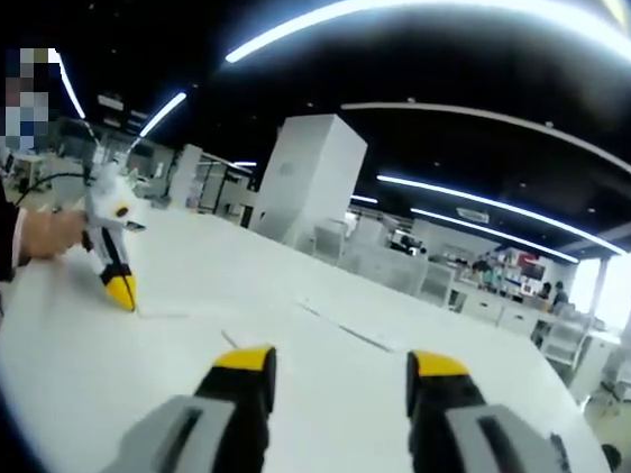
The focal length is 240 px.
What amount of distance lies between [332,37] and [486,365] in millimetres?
2706

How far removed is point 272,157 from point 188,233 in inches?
118.41

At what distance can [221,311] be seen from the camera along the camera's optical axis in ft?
1.161

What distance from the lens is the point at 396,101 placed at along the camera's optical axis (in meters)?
2.440

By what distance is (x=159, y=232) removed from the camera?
0.712 metres

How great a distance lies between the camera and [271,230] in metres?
3.262

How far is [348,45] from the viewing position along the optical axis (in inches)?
71.50

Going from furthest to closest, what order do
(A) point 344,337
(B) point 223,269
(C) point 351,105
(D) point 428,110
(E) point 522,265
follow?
(E) point 522,265 > (C) point 351,105 > (D) point 428,110 > (B) point 223,269 > (A) point 344,337

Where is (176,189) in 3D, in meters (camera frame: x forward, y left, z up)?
(5.141, 3.522, 1.185)

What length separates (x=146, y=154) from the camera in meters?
4.724

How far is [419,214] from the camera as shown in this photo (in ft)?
15.997

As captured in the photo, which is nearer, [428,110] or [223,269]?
[223,269]

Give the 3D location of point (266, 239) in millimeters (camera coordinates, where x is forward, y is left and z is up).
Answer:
(1460, 306, -21)

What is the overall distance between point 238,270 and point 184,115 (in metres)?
5.211

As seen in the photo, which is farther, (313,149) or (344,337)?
(313,149)

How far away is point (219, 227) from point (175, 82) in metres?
3.591

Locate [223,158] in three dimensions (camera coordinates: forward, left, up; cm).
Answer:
(528.4, 227.7, 189.1)

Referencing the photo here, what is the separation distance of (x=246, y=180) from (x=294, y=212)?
2376 millimetres

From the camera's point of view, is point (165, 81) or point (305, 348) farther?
point (165, 81)

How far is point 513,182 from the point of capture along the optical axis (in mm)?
2738

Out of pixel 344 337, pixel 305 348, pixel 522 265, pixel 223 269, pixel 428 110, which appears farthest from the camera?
pixel 522 265

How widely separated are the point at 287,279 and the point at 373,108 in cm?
294.6

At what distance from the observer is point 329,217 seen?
3.453 meters
